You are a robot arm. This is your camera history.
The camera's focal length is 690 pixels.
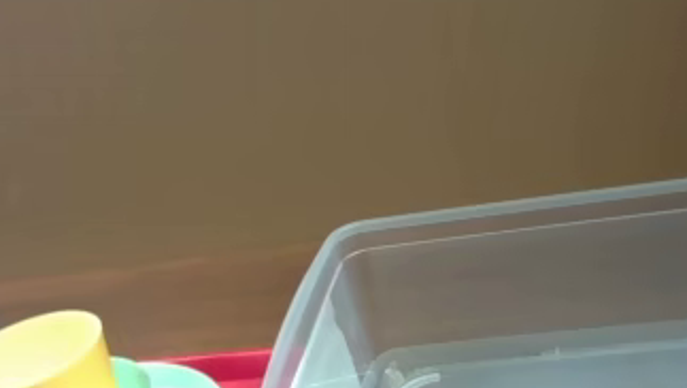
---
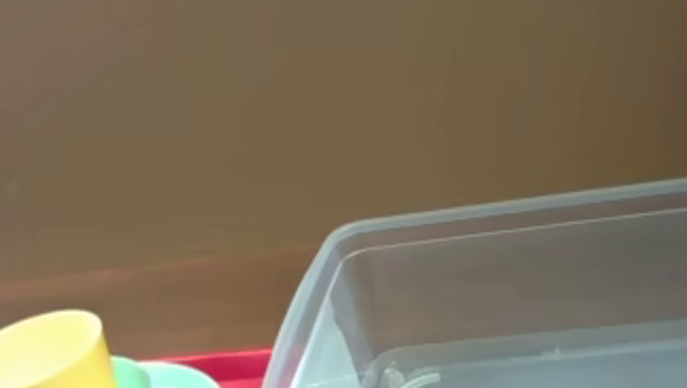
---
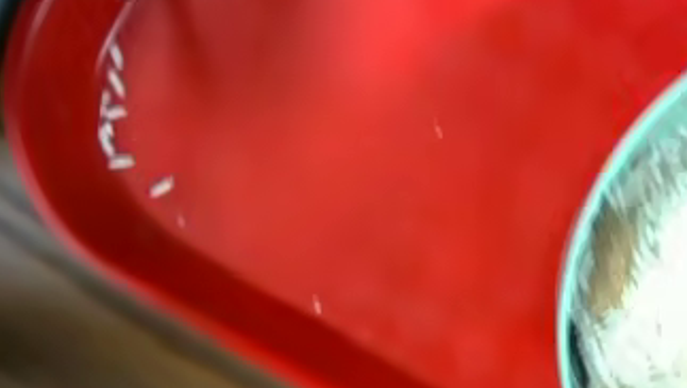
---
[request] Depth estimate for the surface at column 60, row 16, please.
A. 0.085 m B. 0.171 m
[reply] B
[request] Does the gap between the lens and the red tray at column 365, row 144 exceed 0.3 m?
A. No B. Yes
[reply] A
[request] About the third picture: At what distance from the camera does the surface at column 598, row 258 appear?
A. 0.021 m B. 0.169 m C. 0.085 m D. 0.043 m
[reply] B
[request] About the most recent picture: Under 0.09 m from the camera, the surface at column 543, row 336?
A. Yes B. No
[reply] B
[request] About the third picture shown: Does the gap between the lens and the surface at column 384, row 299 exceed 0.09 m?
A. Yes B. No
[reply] A
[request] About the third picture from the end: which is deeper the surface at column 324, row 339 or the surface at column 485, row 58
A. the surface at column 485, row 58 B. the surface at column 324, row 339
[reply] A
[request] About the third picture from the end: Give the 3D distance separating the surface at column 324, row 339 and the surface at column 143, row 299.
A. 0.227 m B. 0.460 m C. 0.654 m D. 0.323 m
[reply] D
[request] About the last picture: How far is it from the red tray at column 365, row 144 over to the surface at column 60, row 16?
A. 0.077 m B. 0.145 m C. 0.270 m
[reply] A
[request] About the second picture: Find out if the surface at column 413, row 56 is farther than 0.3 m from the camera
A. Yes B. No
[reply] A
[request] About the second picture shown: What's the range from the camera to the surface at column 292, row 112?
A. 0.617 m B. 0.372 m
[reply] A
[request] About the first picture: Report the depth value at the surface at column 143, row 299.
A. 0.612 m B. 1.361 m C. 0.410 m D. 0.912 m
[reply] A
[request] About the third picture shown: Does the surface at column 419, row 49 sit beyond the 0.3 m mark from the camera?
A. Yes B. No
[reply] B
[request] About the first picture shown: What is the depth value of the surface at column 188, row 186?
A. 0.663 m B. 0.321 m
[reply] A
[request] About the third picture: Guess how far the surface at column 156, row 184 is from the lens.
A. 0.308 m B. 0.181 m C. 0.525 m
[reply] B
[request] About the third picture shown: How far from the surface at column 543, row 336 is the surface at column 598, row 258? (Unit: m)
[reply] 0.025 m
